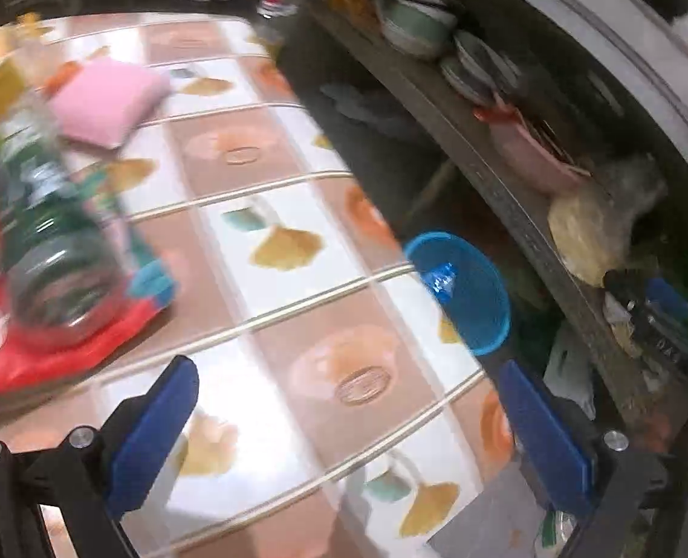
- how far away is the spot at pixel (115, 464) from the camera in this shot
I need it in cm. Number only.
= 6
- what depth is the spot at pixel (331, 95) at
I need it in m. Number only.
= 1.12
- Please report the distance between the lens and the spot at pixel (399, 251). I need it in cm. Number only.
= 29
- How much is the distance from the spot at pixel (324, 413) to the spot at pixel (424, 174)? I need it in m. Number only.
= 1.02
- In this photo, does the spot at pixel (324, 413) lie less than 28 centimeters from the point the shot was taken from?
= yes
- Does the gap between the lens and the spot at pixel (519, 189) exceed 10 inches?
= yes
